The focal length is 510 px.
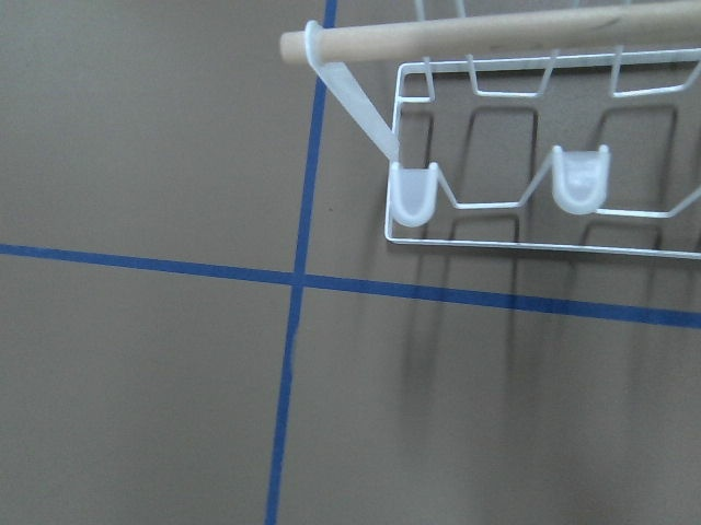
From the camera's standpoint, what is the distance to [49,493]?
45.0 centimetres

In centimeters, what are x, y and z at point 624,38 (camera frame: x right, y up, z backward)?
(9.7, 7.9, -18.0)

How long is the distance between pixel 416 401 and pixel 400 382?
18 mm

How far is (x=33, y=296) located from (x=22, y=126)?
172 mm

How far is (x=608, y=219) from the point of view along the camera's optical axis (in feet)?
1.088

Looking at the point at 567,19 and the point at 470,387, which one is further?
the point at 470,387

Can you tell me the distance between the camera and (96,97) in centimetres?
47.5

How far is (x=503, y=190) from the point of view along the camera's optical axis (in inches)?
13.90

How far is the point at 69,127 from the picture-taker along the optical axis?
0.483 m

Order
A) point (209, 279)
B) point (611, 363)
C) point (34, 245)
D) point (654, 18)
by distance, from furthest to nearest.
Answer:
point (34, 245), point (209, 279), point (611, 363), point (654, 18)

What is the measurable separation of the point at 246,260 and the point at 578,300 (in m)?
0.248

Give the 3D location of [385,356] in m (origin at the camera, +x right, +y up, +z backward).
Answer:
(0.024, -0.069, -0.369)

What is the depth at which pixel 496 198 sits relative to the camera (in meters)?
0.354

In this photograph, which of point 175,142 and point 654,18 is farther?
point 175,142

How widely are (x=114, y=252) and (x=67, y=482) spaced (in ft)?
0.683

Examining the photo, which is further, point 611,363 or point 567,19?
point 611,363

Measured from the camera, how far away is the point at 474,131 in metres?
0.363

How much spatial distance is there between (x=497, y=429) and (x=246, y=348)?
0.197m

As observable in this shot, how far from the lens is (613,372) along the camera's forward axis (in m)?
0.322

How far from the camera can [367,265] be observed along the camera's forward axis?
0.379 meters

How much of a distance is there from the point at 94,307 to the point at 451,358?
1.042 feet

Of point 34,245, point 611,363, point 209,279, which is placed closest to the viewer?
point 611,363

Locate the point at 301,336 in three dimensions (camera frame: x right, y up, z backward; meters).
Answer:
(-0.039, -0.058, -0.390)
